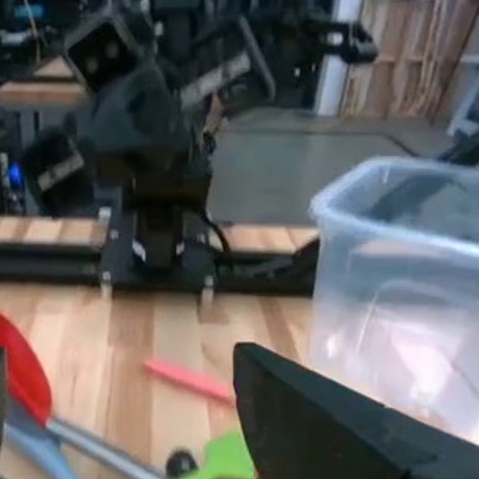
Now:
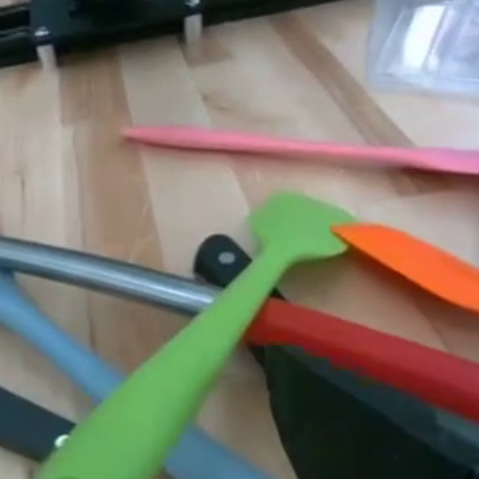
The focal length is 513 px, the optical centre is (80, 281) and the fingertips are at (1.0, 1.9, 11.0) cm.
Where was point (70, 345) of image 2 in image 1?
out of view
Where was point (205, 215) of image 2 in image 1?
[183, 433]
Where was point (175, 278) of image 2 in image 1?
[153, 470]
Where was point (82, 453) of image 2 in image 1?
out of view
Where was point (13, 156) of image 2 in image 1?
[71, 358]
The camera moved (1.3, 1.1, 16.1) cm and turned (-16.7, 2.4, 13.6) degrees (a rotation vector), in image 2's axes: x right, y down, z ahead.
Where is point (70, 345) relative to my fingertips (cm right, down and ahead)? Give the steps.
Same point in image 1: out of view, so can't triangulate
Depth: about 18.4 cm
Right of the camera = (x - centre x) * depth / focal length = (70 - 80) * 18.4 / 513 = -0.4 cm
Down from the camera = (y - centre y) * depth / focal length = (345 - 281) * 18.4 / 513 = 2.3 cm
Offset = (right, down, depth) - fingertips = (-0.4, 2.3, 18.4) - (1.0, 1.9, 11.0) = (-1.4, 0.4, 7.4) cm
Between the fingers? no
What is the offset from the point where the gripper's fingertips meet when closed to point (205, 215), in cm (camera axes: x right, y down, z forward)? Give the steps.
Same point in image 1: (183, 433)
Lens distortion: small
Without the rotation = (183, 433) rotated by (16.7, -2.4, -13.6) degrees = (172, 256)
Disparity in y = 256 - 215 = 41 px
Pixels from centre = 256 - 281 = -25 px
Depth = (focal length * move down - pixels from centre * move ahead) / disparity = (513 * 1.1 - (-25) * 16.1) / 41 = (564.3 - (-402.5)) / 41 = 966.8 / 41 = 23.6 cm
Right of the camera = (x - centre x) * depth / focal length = (205 - 80) * 23.6 / 513 = 5.8 cm
Down from the camera = (y - centre y) * depth / focal length = (215 - 281) * 23.6 / 513 = -3.0 cm
Offset = (right, down, depth) - fingertips = (5.8, -3.0, 23.6) - (1.0, 1.9, 11.0) = (4.8, -4.9, 12.6) cm
Between the fingers? no
